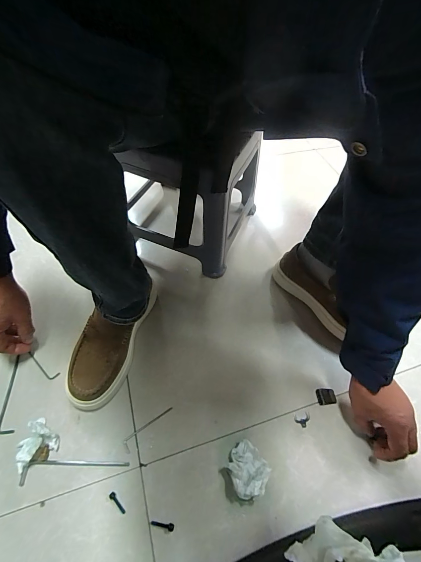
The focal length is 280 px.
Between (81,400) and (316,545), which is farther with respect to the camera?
(81,400)

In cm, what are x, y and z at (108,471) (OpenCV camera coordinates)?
(-16.3, 30.3, 44.4)

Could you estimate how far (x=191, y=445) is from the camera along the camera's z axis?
47.1 centimetres

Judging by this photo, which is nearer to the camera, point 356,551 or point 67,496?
point 356,551

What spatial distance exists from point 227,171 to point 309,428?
47.2cm

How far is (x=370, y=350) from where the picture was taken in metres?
0.41

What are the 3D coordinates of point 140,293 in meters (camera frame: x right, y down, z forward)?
(-0.115, 0.020, 0.457)

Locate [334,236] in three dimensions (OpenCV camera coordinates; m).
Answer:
(0.232, -0.082, 0.522)

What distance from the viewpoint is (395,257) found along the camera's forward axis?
0.32 meters

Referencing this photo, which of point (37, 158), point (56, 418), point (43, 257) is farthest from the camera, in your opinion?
point (43, 257)

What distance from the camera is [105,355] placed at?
1.610 ft

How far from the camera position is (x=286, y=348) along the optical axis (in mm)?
574

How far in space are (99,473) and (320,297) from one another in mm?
508

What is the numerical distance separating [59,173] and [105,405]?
1.368 ft

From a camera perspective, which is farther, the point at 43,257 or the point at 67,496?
the point at 43,257

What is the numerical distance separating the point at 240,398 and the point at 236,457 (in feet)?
0.31

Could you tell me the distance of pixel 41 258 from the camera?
2.221 feet

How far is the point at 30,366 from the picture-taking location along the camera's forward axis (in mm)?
530

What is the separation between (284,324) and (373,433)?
0.24 metres

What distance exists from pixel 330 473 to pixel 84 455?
40.5 centimetres

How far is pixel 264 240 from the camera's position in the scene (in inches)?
29.76

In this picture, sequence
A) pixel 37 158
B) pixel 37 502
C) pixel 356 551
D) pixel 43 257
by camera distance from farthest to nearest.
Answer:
pixel 43 257
pixel 37 502
pixel 37 158
pixel 356 551

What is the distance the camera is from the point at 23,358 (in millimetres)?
535
